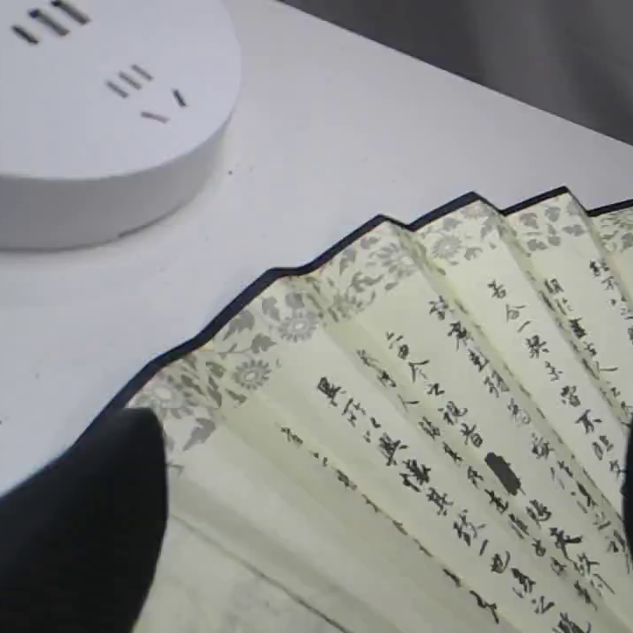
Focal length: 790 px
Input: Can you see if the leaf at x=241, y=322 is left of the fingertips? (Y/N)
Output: Y.
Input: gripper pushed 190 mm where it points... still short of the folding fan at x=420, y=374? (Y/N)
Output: N.
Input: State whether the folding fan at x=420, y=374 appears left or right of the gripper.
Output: Right.
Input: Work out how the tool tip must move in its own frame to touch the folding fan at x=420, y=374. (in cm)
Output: Right 1.1 cm, down 5.6 cm, forward 13.7 cm.
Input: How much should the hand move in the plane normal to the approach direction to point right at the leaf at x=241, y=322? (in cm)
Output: Left 4.6 cm, down 3.1 cm.
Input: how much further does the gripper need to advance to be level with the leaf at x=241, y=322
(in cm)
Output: 12.5 cm.
